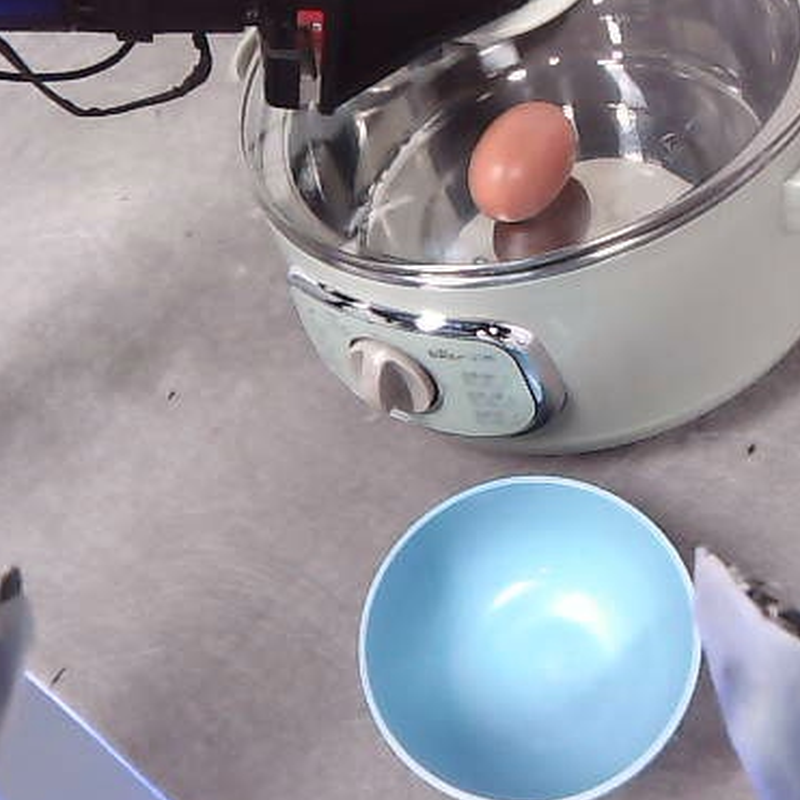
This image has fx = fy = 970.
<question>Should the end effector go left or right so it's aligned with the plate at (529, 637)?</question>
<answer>Right, that's it.</answer>
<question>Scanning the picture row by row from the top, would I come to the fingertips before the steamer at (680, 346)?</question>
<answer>No.</answer>
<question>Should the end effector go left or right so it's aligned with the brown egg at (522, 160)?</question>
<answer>Right, that's it.</answer>
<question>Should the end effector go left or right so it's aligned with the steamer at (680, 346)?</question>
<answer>Right, that's it.</answer>
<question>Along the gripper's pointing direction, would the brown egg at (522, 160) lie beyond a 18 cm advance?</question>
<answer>Yes</answer>
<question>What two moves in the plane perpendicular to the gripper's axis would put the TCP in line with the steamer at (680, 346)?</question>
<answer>Go 11.2 cm right and 3.5 cm down.</answer>
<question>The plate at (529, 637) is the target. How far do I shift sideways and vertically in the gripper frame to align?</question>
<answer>Move the gripper 6.2 cm right and 15.2 cm down.</answer>
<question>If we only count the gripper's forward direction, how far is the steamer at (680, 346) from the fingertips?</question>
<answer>I'd say 22.3 cm.</answer>
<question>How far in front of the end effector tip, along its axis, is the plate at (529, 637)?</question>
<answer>Something like 21.0 cm.</answer>
